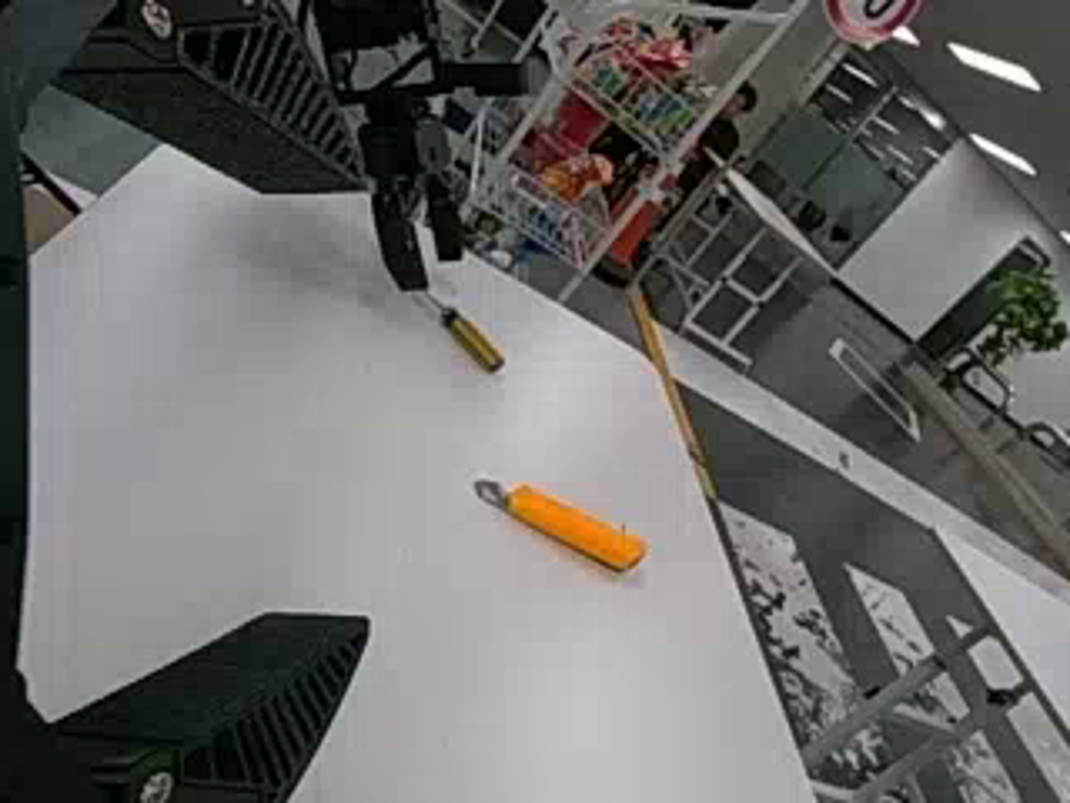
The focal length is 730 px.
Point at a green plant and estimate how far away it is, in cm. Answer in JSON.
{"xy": [1024, 326], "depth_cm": 721.4}
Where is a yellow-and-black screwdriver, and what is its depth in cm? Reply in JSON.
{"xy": [459, 326], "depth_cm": 69.8}
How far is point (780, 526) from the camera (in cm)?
280.5
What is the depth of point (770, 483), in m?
3.07
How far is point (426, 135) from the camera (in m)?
0.66
